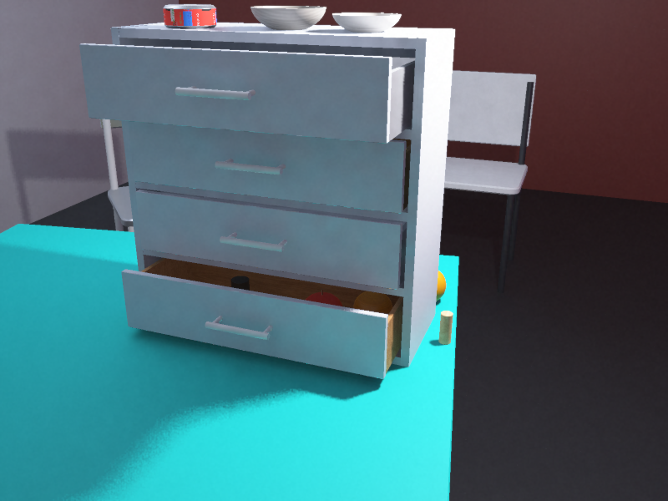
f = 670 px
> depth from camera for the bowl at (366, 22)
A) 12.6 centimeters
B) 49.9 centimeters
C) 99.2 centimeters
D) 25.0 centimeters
C
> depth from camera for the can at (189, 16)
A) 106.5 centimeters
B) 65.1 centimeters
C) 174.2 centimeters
A
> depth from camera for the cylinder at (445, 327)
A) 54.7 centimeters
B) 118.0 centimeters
B
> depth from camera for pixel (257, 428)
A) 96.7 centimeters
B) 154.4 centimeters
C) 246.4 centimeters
A
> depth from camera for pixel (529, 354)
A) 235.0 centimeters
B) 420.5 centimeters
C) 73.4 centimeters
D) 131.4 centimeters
A
